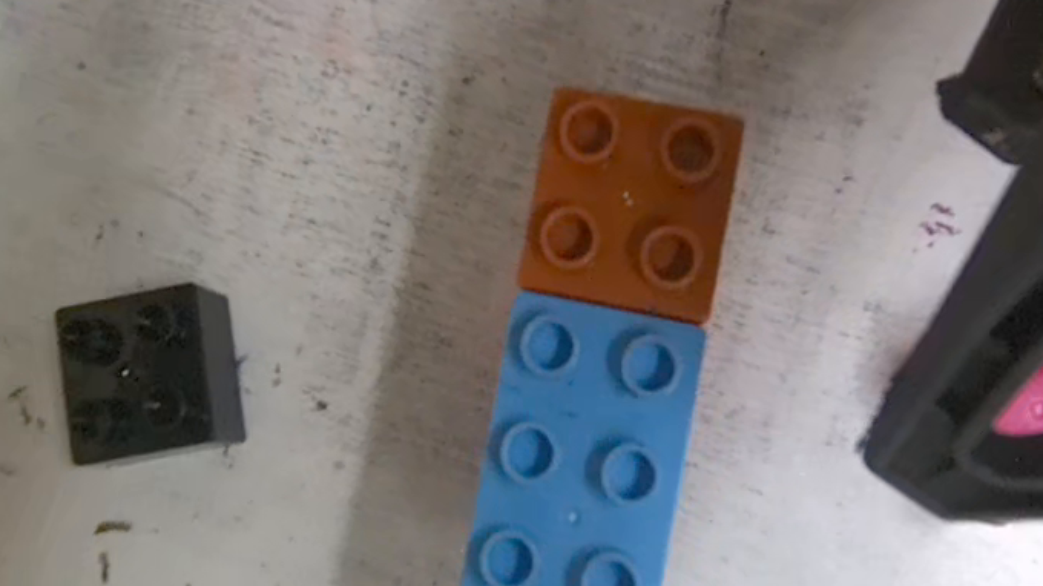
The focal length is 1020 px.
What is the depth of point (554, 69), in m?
0.22
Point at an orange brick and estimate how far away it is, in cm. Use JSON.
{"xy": [637, 164], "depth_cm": 16.3}
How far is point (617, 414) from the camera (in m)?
0.16
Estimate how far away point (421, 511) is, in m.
0.22
